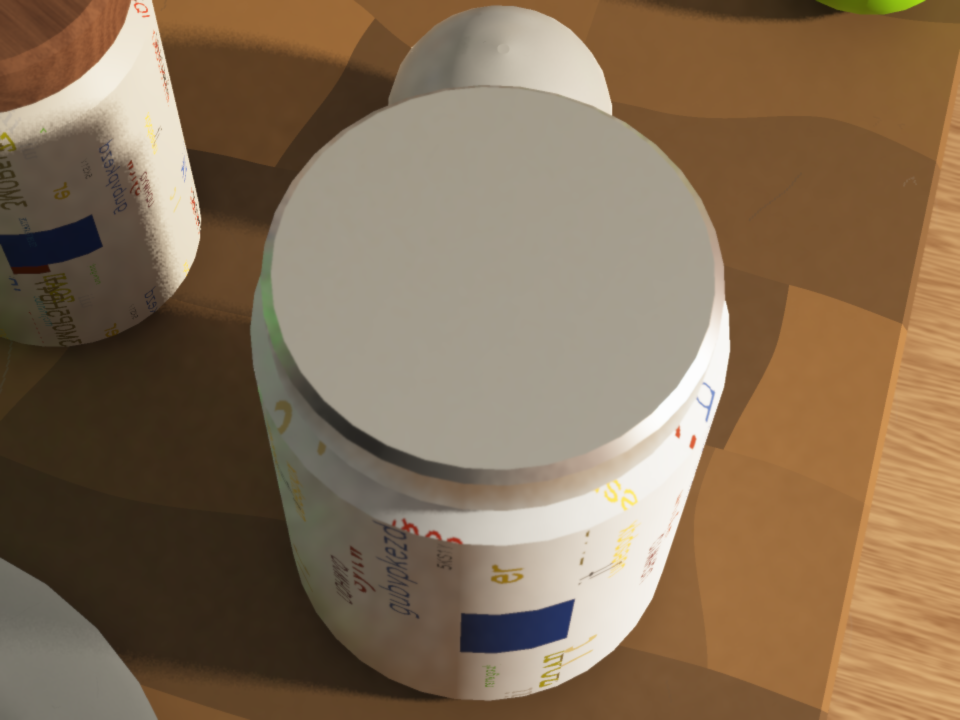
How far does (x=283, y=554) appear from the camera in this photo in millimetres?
398

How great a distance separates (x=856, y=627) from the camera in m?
1.06

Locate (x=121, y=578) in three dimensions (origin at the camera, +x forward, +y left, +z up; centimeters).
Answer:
(39.5, 8.4, -5.1)

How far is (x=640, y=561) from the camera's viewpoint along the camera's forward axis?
33.4cm

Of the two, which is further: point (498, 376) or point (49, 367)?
point (49, 367)

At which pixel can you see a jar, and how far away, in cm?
[487,382], 28.5 cm

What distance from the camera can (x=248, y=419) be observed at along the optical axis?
415 millimetres

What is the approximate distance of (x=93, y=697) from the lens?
36.8 cm

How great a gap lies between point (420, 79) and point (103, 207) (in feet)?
0.27

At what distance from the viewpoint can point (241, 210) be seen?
1.454 feet

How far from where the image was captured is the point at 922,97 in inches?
18.31

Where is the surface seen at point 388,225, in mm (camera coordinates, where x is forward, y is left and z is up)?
(300, 16, 24)

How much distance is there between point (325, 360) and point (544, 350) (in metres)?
0.04

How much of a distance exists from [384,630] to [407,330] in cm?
8.6

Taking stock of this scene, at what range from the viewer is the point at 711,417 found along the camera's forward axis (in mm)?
305

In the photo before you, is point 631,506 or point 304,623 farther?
point 304,623

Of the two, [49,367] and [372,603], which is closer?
[372,603]

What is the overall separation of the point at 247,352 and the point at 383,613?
0.11 metres
